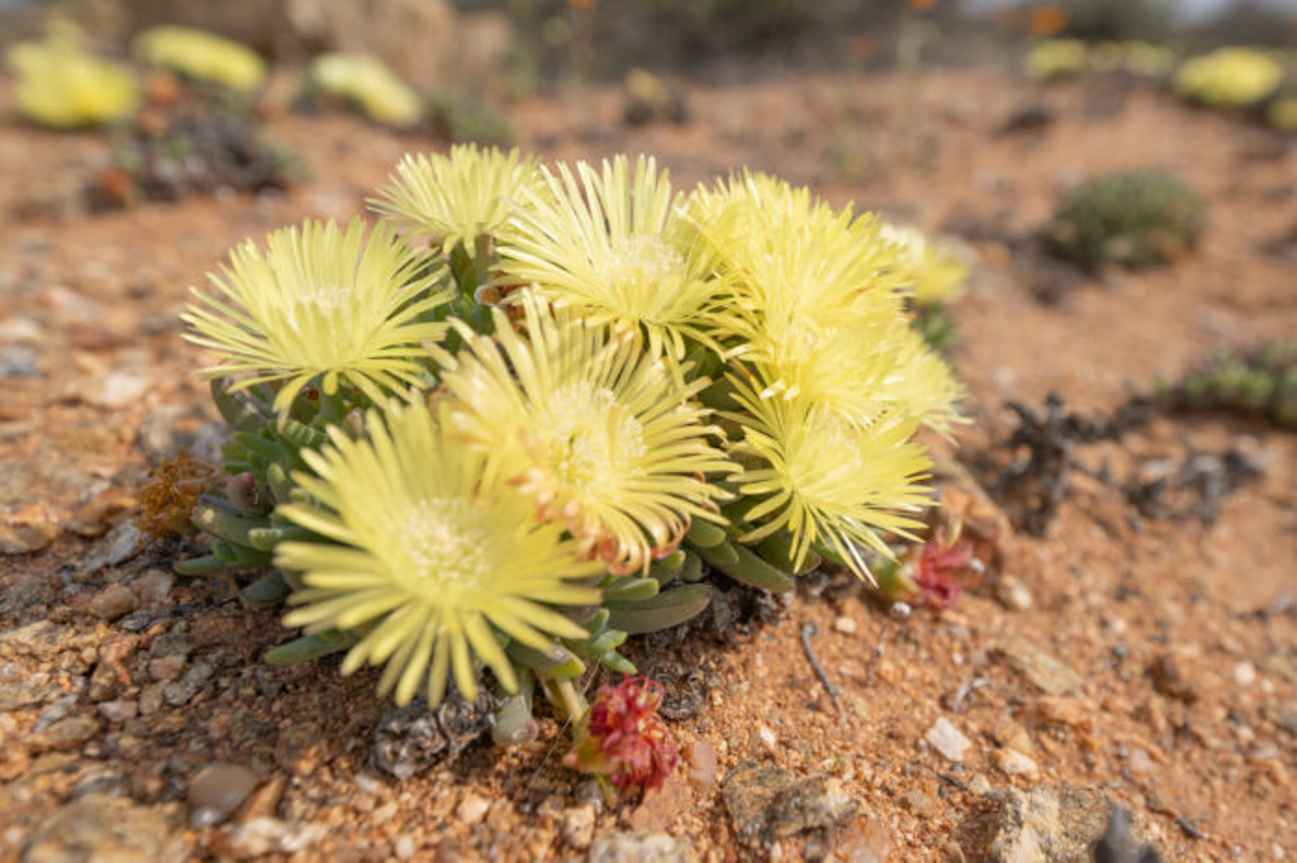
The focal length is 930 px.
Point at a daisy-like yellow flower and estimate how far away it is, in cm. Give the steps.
Location: (428, 560)
Edges: (299, 475), (580, 637)
Apparent size = sqrt((580 - 299)^2 + (637 - 475)^2) = 324 px
True size ≈ 4.6 cm
Depth = focal length * true size / apparent size = 930 * 4.6 / 324 = 13.2 cm
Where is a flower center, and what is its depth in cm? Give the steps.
Location: (591, 436)
Edges: (579, 384), (603, 484)
Apparent size = sqrt((603 - 579)^2 + (484 - 384)^2) = 103 px
True size ≈ 1.6 cm
Depth = focal length * true size / apparent size = 930 * 1.6 / 103 = 14.4 cm
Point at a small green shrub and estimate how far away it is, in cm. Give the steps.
Location: (1125, 221)
Edges: (1045, 232), (1203, 210)
Apparent size = sqrt((1203 - 1045)^2 + (232 - 210)^2) = 160 px
True size ≈ 8.3 cm
Depth = focal length * true size / apparent size = 930 * 8.3 / 160 = 48.2 cm
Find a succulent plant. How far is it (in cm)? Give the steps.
Location: (558, 419)
Edges: (202, 497), (942, 363)
Apparent size = sqrt((942 - 202)^2 + (497 - 363)^2) = 752 px
True size ≈ 12.5 cm
Depth = focal length * true size / apparent size = 930 * 12.5 / 752 = 15.5 cm
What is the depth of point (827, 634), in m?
0.209
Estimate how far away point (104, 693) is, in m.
0.163
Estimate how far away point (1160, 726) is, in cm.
21.4
